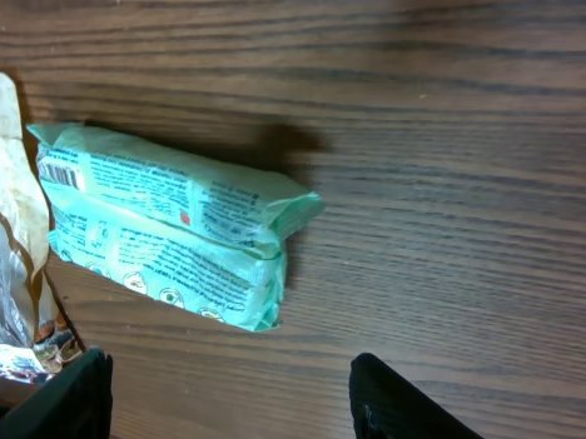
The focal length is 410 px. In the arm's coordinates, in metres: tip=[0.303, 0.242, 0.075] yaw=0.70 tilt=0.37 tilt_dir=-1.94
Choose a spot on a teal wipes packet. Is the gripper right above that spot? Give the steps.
Teal wipes packet: at (177, 220)
Going straight down, the gripper lands at: (296, 234)
Offset right in the image ≈ -0.047 m
Offset up in the image ≈ -0.006 m (measured in the arm's xy plane; from this camera angle, the point appears above the landing spot)
Image right, in the arm's axes = (cos(yaw), sin(yaw)) = (cos(0.70), sin(0.70)) = (0.765, 0.644)
Image up, in the arm's axes = (-sin(yaw), cos(yaw)) = (-0.644, 0.765)
Move = offset right × image right + offset up × image up = -0.047 × (0.765, 0.644) + (-0.006) × (-0.644, 0.765) = (-0.032, -0.035) m
New position = tip + move = (0.303, 0.242) + (-0.032, -0.035) = (0.271, 0.207) m
Distance to move = √((-0.032)² + (-0.035)²) = 0.047 m
Lined up (within 0.02 m)? 0.047 ≥ 0.02, so no
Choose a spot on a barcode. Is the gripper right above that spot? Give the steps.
Barcode: at (60, 174)
Going straight down, the gripper lands at: (296, 234)
Offset right in the image ≈ -0.098 m
Offset up in the image ≈ 0.005 m
Image right, in the arm's axes = (cos(yaw), sin(yaw)) = (cos(0.70), sin(0.70)) = (0.765, 0.644)
Image up, in the arm's axes = (-sin(yaw), cos(yaw)) = (-0.644, 0.765)
Move = offset right × image right + offset up × image up = -0.098 × (0.765, 0.644) + 0.005 × (-0.644, 0.765) = (-0.078, -0.059) m
New position = tip + move = (0.303, 0.242) + (-0.078, -0.059) = (0.225, 0.183) m
Distance to move = √((-0.078)² + (-0.059)²) = 0.098 m
Lined up (within 0.02 m)? 0.098 ≥ 0.02, so no
